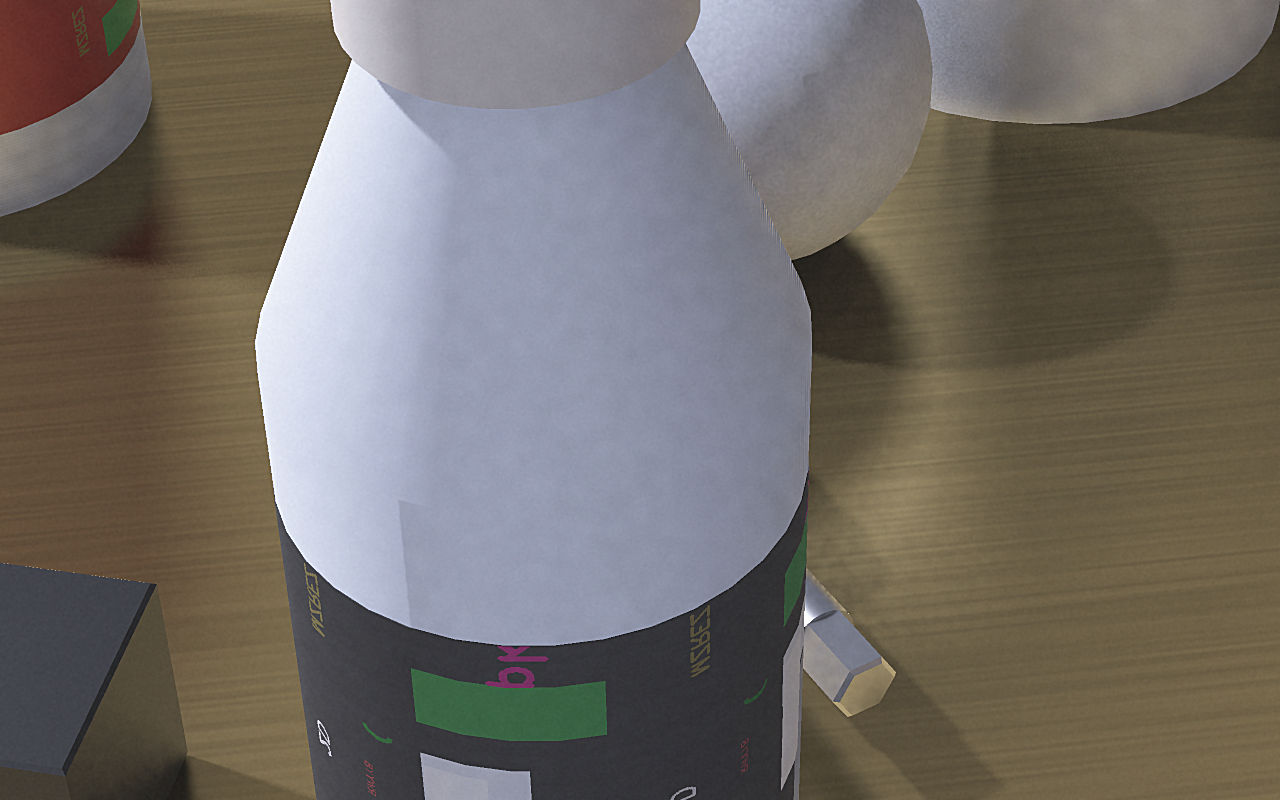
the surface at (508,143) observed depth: 21.7 centimetres.
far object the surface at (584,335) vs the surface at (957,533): The surface at (957,533).
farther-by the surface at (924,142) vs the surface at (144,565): 7.2 centimetres.
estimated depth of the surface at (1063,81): 44.8 centimetres.
